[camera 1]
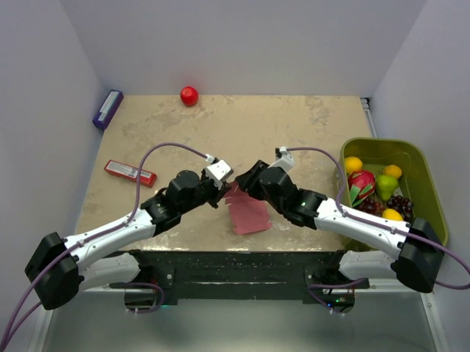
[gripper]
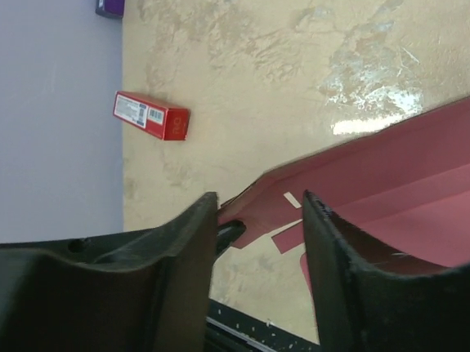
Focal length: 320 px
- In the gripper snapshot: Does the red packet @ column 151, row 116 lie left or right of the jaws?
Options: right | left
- left
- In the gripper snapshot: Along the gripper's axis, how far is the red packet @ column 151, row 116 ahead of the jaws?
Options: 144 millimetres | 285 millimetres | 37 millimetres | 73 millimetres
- 285 millimetres
